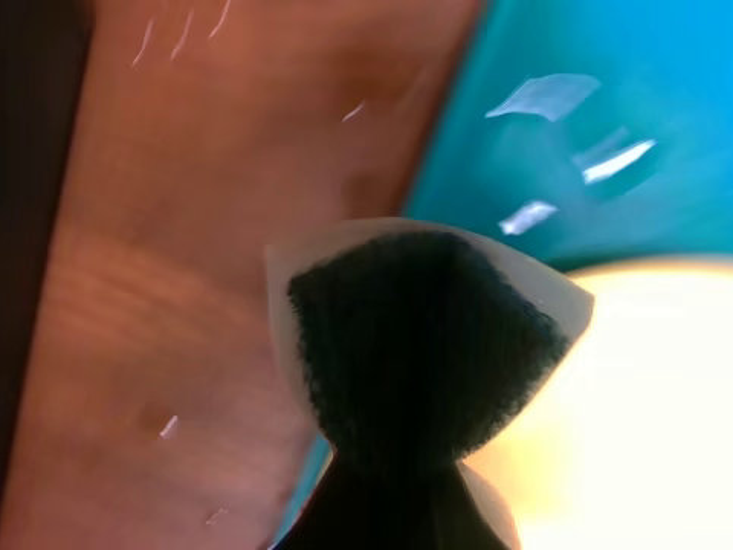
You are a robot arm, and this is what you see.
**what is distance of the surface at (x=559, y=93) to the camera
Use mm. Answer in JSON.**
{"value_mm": 137}

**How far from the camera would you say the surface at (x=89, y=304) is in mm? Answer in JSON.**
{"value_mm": 172}

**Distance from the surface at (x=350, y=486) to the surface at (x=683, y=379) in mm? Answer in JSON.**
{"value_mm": 124}

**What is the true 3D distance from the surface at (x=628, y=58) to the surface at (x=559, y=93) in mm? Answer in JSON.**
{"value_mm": 20}

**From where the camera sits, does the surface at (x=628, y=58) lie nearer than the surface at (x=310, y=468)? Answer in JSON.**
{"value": true}

